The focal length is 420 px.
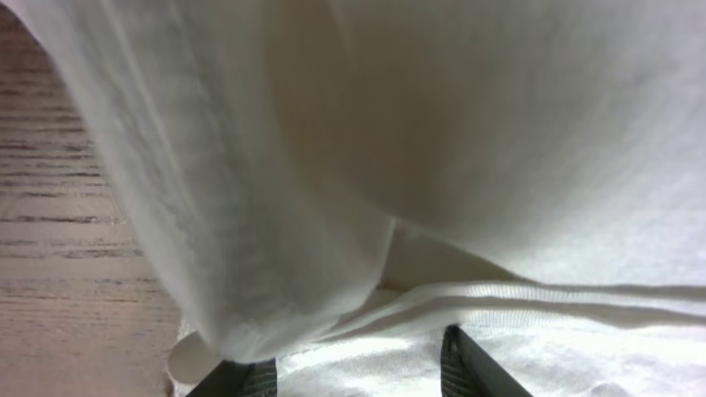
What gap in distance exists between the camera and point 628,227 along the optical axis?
0.09 metres

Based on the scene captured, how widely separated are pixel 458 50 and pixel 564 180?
3.3 cm

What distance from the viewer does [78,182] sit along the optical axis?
3.64 inches

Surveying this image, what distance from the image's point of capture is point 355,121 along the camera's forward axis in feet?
0.26

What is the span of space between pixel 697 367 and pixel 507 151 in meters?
0.08

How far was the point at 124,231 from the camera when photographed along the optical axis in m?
0.10

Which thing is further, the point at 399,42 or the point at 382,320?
the point at 382,320

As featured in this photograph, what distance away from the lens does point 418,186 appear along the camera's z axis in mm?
85

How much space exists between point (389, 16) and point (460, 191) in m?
0.04

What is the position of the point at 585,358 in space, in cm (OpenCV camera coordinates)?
(5.6, 3.9, 10.0)

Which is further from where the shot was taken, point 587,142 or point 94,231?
point 94,231

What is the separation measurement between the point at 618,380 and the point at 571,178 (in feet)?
0.19

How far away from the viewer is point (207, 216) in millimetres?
91

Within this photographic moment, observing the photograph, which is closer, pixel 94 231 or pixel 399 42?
pixel 399 42

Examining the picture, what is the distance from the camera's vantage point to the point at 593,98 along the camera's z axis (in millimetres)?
72

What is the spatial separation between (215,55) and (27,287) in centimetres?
9.1

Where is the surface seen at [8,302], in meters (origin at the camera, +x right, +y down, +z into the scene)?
(-0.096, 0.029, 0.119)

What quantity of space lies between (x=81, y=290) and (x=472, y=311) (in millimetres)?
102

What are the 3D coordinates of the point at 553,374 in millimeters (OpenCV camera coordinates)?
(50, 44, 104)

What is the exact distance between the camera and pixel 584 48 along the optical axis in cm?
6.8

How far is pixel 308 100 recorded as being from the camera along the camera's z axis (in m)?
0.08
